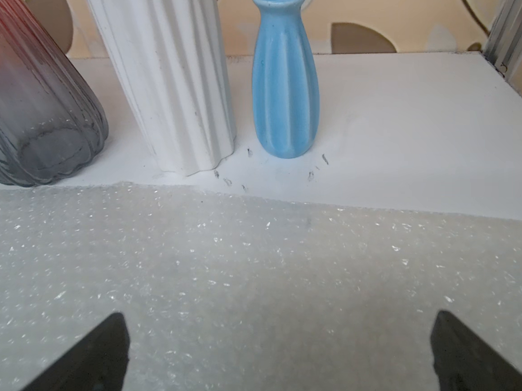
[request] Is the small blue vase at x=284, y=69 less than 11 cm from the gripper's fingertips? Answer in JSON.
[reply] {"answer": false}
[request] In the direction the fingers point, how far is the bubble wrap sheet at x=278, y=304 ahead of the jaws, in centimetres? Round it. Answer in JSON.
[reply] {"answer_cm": 7}
